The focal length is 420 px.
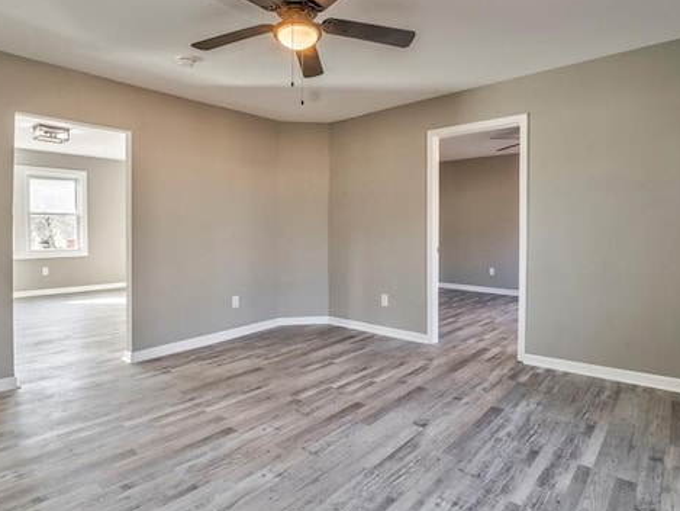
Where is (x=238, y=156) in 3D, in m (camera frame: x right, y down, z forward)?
(-1.14, -1.12, 4.70)

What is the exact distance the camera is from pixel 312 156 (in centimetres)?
519

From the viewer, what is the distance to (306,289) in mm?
5275

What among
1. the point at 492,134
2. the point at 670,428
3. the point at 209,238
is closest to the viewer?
the point at 670,428

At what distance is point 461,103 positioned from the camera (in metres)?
4.00

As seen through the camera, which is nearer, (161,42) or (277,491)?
(277,491)

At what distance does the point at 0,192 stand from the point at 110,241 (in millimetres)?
5402

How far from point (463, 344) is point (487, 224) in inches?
159

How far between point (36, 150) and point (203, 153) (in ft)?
15.2

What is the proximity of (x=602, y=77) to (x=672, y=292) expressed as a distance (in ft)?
5.66

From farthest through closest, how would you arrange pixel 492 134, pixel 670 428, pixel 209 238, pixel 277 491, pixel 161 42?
pixel 492 134 > pixel 209 238 > pixel 161 42 > pixel 670 428 > pixel 277 491

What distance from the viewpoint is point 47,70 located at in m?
3.33

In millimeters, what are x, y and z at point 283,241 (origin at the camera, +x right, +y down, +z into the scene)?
(-697, -173, 5206)

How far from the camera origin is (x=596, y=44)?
294cm

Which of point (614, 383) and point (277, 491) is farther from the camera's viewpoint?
point (614, 383)

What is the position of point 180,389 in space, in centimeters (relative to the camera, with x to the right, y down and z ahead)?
(-120, 101, 320)

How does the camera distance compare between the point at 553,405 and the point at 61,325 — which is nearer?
the point at 553,405

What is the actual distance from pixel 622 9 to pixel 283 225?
3.83m

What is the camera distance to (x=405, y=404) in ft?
9.55

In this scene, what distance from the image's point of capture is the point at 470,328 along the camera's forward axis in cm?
503

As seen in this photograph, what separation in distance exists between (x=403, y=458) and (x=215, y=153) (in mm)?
3539

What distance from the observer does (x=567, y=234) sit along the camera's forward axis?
3469 millimetres

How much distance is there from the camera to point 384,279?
4.77 metres
